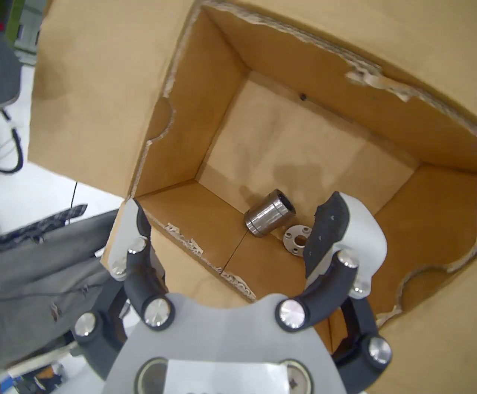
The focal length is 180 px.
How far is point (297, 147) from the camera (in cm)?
27.9
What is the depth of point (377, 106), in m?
0.154
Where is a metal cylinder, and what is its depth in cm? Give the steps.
Position in the image: (275, 209)
Opposite edges: (249, 230), (288, 199)
Size in pixels = √((288 - 249)² + (230 - 199)²) = 50 px
True size ≈ 8.1 cm
Distance = focal length × true size / size in pixels = 180 × 8.1 / 50 = 29.2 cm
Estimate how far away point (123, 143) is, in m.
0.194
